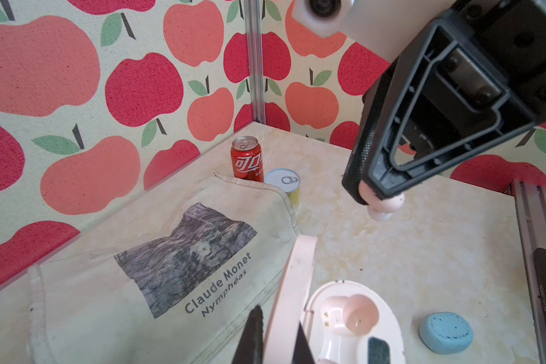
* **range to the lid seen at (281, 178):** 50.2 cm
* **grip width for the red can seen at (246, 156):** 6.1 cm
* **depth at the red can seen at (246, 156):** 48.7 cm
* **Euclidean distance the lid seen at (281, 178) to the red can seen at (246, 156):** 8.1 cm
